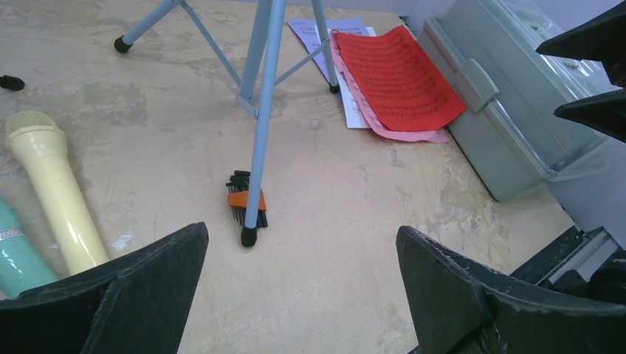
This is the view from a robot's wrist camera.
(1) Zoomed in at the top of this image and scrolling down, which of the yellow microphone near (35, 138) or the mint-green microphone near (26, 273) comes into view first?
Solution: The yellow microphone
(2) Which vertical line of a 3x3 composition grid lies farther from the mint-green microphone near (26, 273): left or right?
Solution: Right
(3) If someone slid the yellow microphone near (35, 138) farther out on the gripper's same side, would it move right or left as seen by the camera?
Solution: Left
